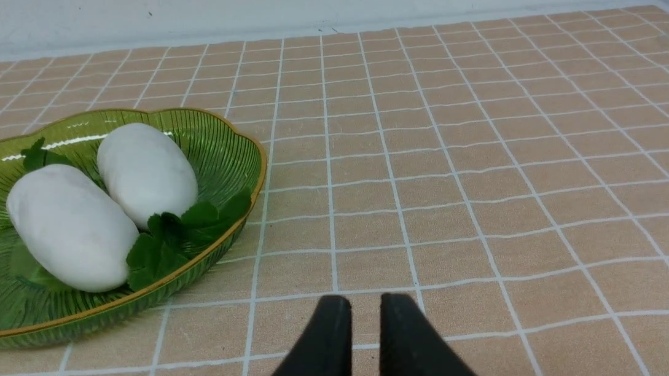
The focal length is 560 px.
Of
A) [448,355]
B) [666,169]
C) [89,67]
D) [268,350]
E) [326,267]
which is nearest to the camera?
[448,355]

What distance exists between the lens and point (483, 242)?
35.9 cm

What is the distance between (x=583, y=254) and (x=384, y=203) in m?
0.14

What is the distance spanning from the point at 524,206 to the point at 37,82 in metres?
0.56

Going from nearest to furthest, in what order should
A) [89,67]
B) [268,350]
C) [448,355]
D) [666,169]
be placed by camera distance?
[448,355] → [268,350] → [666,169] → [89,67]

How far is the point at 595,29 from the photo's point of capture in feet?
2.18

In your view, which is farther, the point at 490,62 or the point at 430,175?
the point at 490,62

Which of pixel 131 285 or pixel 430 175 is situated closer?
pixel 131 285

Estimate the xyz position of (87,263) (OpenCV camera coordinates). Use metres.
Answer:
(-0.139, 0.043, 0.319)

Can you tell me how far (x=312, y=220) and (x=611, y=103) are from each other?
1.005ft

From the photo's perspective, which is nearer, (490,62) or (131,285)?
(131,285)

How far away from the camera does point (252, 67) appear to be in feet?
2.11

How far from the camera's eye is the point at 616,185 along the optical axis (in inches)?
15.64

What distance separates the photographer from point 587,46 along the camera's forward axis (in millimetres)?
620

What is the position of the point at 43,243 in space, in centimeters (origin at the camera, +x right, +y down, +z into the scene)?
(-16.8, 3.2, 32.7)

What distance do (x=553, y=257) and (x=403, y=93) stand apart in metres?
0.26

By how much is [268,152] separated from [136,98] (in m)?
0.20

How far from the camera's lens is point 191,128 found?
1.508ft

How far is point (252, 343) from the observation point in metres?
0.31

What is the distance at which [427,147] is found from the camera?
46.6 centimetres

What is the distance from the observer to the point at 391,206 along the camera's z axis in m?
0.40

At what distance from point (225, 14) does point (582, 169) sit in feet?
1.64

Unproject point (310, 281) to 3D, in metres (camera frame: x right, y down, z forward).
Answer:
(-0.015, 0.057, 0.340)
